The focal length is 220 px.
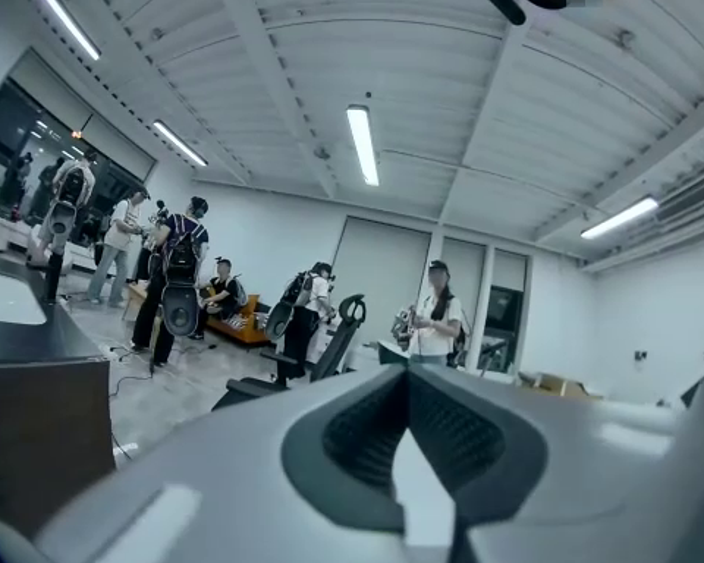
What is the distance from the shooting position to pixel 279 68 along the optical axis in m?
1.441

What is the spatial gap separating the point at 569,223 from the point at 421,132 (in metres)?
2.308

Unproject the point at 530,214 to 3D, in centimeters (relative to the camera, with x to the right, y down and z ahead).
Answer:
(252.4, -92.4, 240.6)

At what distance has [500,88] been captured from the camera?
92.5 cm

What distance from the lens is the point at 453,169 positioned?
2160mm

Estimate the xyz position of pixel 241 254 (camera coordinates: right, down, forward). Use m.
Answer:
(-2.007, -0.451, 3.897)

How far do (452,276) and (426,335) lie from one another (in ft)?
6.714

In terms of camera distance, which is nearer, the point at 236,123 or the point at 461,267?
the point at 236,123

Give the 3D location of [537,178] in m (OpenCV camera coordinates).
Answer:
(2.008, -1.122, 1.712)

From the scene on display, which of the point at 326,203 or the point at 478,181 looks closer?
the point at 478,181

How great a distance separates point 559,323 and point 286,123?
4.820m

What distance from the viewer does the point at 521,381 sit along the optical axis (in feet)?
8.081

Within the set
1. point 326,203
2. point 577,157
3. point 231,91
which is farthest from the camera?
point 326,203

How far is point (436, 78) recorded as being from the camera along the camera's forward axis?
1174 millimetres

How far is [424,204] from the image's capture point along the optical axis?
322.7cm

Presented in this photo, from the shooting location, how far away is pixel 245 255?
3.877 m

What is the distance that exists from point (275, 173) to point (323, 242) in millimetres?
1538

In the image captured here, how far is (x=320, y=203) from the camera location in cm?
380.8

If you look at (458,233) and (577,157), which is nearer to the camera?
(577,157)

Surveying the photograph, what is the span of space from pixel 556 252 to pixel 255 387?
447.8 centimetres

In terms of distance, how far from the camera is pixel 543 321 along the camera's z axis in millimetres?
2744

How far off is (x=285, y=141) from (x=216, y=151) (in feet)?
4.620

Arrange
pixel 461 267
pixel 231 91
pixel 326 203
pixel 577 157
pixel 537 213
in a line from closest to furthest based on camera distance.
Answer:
1. pixel 577 157
2. pixel 231 91
3. pixel 537 213
4. pixel 461 267
5. pixel 326 203
